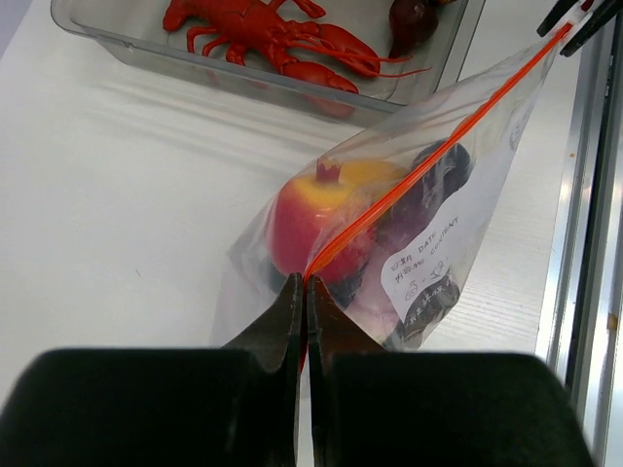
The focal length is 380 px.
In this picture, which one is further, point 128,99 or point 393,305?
point 128,99

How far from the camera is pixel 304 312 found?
0.361 ft

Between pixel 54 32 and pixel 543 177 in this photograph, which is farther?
pixel 54 32

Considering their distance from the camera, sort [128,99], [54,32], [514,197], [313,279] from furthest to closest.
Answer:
1. [54,32]
2. [128,99]
3. [514,197]
4. [313,279]

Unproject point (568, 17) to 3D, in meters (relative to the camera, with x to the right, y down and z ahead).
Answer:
(0.110, -0.094, 0.162)

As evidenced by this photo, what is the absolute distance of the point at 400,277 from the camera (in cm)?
19.5

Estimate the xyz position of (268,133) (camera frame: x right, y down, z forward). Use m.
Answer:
(-0.050, -0.115, 0.421)

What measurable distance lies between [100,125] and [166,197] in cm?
13.5

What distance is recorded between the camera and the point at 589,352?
32.8 cm

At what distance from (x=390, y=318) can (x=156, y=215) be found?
1.003ft

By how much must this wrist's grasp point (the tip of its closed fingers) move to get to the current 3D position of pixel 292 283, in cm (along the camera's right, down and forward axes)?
(-0.5, -0.3, -1.5)

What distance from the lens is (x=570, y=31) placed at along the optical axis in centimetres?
16.2

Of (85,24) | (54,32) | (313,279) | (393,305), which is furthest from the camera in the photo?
(54,32)

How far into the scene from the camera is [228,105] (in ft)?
1.431

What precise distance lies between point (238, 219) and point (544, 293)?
0.303 metres

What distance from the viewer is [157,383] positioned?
1.27 inches

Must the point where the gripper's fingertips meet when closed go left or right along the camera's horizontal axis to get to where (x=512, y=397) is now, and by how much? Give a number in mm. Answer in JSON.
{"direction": "right", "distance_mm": 19}

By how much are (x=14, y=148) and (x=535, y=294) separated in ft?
1.979

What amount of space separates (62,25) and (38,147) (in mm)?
152

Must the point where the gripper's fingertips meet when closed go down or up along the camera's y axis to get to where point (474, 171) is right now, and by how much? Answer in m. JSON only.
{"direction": "up", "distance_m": 0.052}

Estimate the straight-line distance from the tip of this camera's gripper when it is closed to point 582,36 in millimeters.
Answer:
161

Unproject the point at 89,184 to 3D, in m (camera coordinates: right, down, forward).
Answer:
(-0.258, -0.061, 0.433)

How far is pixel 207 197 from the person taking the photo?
16.14 inches

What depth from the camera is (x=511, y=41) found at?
0.412m

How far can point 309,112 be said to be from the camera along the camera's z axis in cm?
41.8

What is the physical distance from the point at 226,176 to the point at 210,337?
17.0 cm

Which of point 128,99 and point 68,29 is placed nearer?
point 68,29
